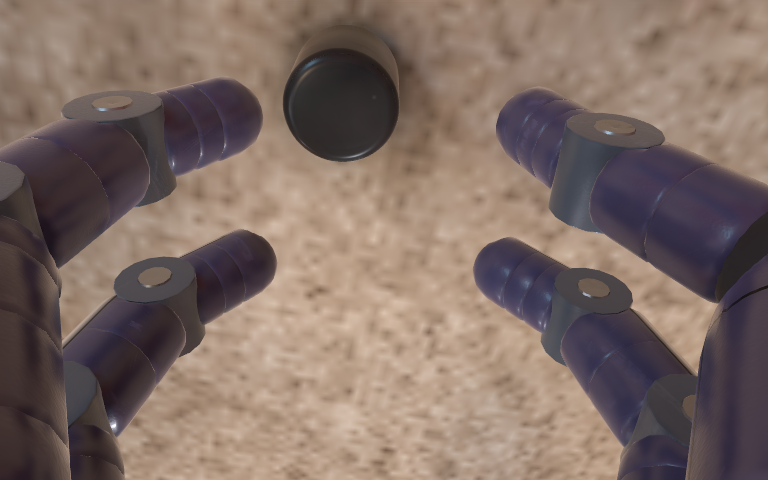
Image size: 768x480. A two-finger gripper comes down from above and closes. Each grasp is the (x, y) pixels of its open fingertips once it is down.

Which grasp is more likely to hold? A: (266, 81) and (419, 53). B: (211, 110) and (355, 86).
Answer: A

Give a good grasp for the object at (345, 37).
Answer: [[267, 68], [421, 100]]

